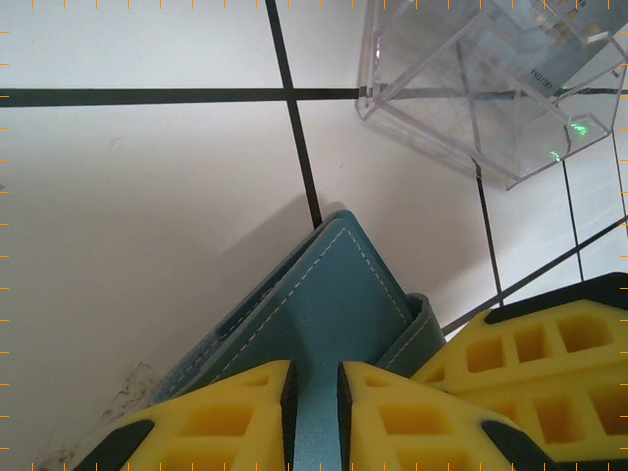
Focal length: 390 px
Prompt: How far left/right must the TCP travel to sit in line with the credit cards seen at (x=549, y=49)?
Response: 101 millimetres right, approximately.

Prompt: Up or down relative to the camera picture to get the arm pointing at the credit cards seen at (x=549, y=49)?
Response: Shift up.

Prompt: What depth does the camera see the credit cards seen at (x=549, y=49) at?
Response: The credit cards seen at (x=549, y=49) sits about 167 millimetres away.

